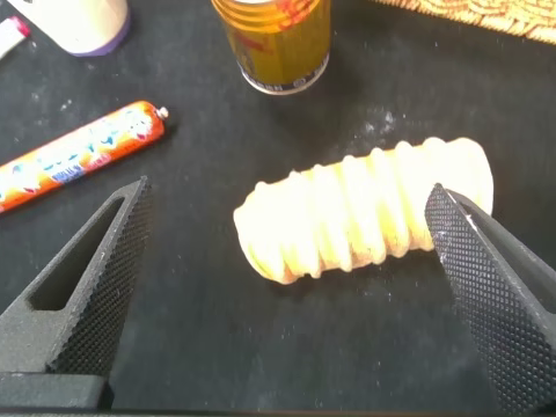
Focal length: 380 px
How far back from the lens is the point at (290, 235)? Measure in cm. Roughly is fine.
approximately 21 cm
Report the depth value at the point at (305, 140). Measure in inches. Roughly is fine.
approximately 10 in
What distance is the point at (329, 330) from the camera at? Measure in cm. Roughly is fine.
approximately 23 cm
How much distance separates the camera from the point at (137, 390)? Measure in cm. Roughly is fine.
approximately 24 cm
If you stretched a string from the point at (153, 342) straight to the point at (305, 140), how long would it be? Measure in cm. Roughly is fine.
approximately 17 cm
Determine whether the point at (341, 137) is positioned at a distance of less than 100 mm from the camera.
no
